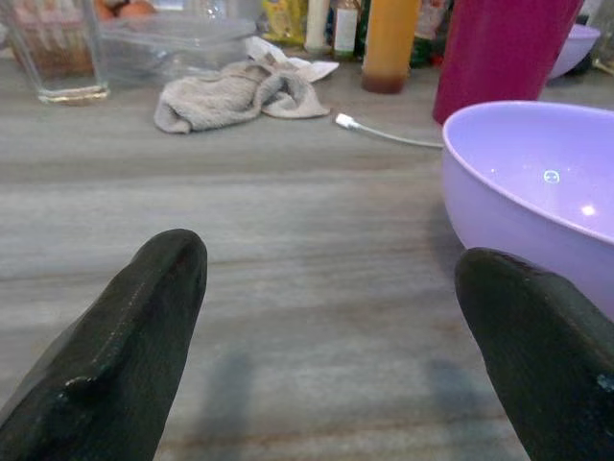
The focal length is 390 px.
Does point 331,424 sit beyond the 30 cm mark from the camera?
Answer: no
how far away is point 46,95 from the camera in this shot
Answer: 34.3 cm
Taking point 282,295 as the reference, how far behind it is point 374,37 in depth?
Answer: 23.0 cm
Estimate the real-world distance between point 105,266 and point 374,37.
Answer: 35.1 cm
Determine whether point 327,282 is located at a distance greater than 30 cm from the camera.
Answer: no
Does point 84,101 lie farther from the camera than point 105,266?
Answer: yes
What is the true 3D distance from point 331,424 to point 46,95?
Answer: 37.5 cm
